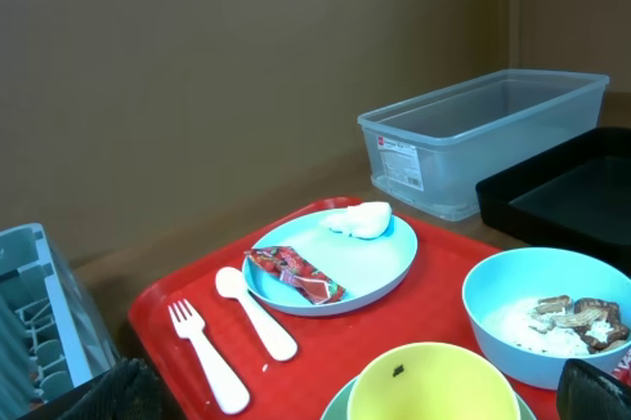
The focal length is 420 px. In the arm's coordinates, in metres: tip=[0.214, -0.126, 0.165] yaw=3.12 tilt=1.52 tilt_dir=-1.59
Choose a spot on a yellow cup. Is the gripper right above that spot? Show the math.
Yellow cup: pixel (433, 414)
Spot straight below the gripper: below the image
Offset right in the image ≈ 0.022 m
Offset up in the image ≈ 0.084 m
Image right, in the arm's axes = (cos(yaw), sin(yaw)) = (cos(3.12), sin(3.12)) = (-1.000, 0.022)
Image up, in the arm's axes = (-sin(yaw), cos(yaw)) = (-0.022, -1.000)
Move = offset right * image right + offset up * image up = 0.022 * (-1.000, 0.022) + 0.084 * (-0.022, -1.000) = (-0.024, -0.084) m
New position = tip + move = (0.214, -0.126) + (-0.024, -0.084) = (0.190, -0.210) m
Length of the move = sqrt((-0.024)^2 + (-0.084)^2) = 0.087 m
Lined up (within 0.02 m)? 0.087 >= 0.02, so no
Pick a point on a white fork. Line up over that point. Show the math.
White fork: pixel (231, 392)
Spot straight below the gripper: below the image
Offset right in the image ≈ -0.122 m
Offset up in the image ≈ 0.149 m
Image right, in the arm's axes = (cos(yaw), sin(yaw)) = (cos(3.12), sin(3.12)) = (-1.000, 0.022)
Image up, in the arm's axes = (-sin(yaw), cos(yaw)) = (-0.022, -1.000)
Move = offset right * image right + offset up * image up = -0.122 * (-1.000, 0.022) + 0.149 * (-0.022, -1.000) = (0.119, -0.152) m
New position = tip + move = (0.214, -0.126) + (0.119, -0.152) = (0.333, -0.278) m
Length of the move = sqrt(0.119^2 + (-0.152)^2) = 0.193 m
Lined up already (within 0.02 m)? 0.193 >= 0.02, so no
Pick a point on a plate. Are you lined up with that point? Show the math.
Plate: pixel (362, 263)
Spot straight below the gripper: below the image
Offset right in the image ≈ -0.022 m
Offset up in the image ≈ 0.304 m
Image right, in the arm's axes = (cos(yaw), sin(yaw)) = (cos(3.12), sin(3.12)) = (-1.000, 0.022)
Image up, in the arm's axes = (-sin(yaw), cos(yaw)) = (-0.022, -1.000)
Move = offset right * image right + offset up * image up = -0.022 * (-1.000, 0.022) + 0.304 * (-0.022, -1.000) = (0.015, -0.304) m
New position = tip + move = (0.214, -0.126) + (0.015, -0.304) = (0.229, -0.430) m
Length of the move = sqrt(0.015^2 + (-0.304)^2) = 0.304 m
Lined up (within 0.02 m)? 0.304 >= 0.02, so no
